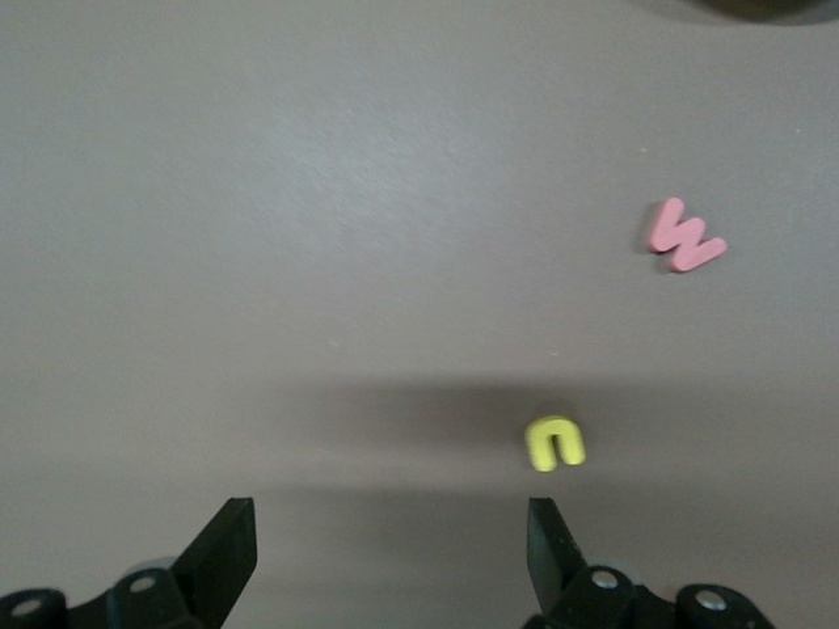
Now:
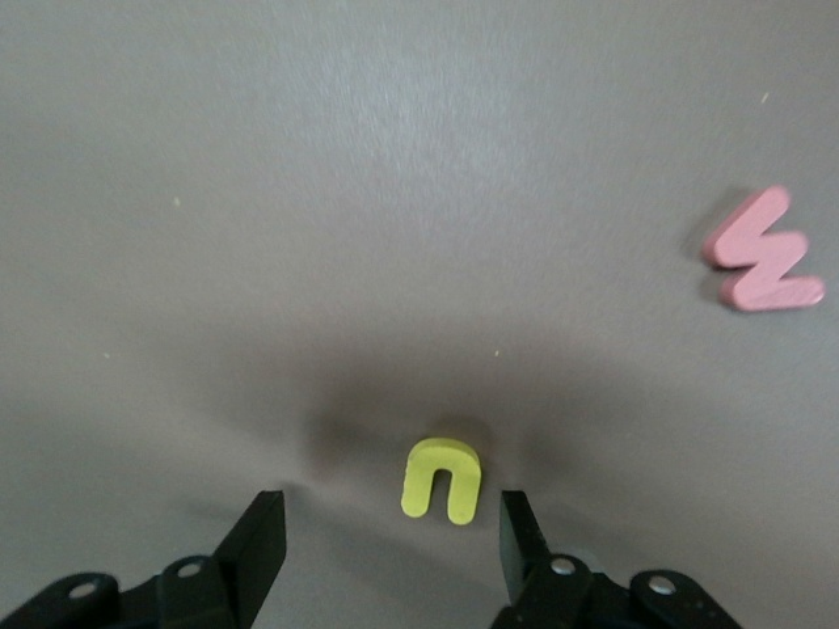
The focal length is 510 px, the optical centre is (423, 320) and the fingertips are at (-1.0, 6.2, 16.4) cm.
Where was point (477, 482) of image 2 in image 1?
[578, 435]
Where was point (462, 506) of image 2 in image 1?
[574, 453]
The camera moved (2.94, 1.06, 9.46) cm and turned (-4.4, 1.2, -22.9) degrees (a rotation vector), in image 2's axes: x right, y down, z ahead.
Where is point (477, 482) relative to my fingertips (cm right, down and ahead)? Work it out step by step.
Match in image 1: (578, 435)
Lens distortion: small
Corrected for the turn = (578, 435) rotated by (4.4, -1.2, 22.9) degrees = (516, 443)
Disparity in x = 516 − 477 = 39 px
Pixels from centre = 516 − 423 = 93 px
Depth = (focal length × move right − pixels from centre × move ahead) / disparity = (510 × 2.94 − 93 × 9.46) / 39 = (1499.4 − 879.78) / 39 = 619.62 / 39 = 15.9 cm
Right of the camera = (x − centre x) × depth / focal length = (477 − 423) × 15.9 / 510 = 1.7 cm
Down from the camera = (y − centre y) × depth / focal length = (482 − 320) × 15.9 / 510 = 5.1 cm
Offset = (right, down, depth) − fingertips = (1.7, 5.1, 15.9) − (-1.0, 6.2, 16.4) = (2.7, -1.1, -0.5) cm
Would closing now pinch that exact spot? maybe
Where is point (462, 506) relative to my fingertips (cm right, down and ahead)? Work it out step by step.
Match in image 1: (574, 453)
Lens distortion: small
Corrected for the turn = (574, 453) rotated by (4.4, -1.2, 22.9) degrees = (505, 457)
Disparity in y = 457 − 506 = -49 px
Pixels from centre = 457 − 320 = 137 px
Depth = (focal length × move down − pixels from centre × move ahead) / disparity = (510 × 1.06 − 137 × 9.46) / (-49) = (540.6 − 1296.02) / (-49) = -755.42 / (-49) = 15.4 cm
Right of the camera = (x − centre x) × depth / focal length = (462 − 423) × 15.4 / 510 = 1.2 cm
Down from the camera = (y − centre y) × depth / focal length = (506 − 320) × 15.4 / 510 = 5.6 cm
Offset = (right, down, depth) − fingertips = (1.2, 5.6, 15.4) − (-1.0, 6.2, 16.4) = (2.2, -0.6, -1.0) cm
Would closing now pinch that exact spot? maybe
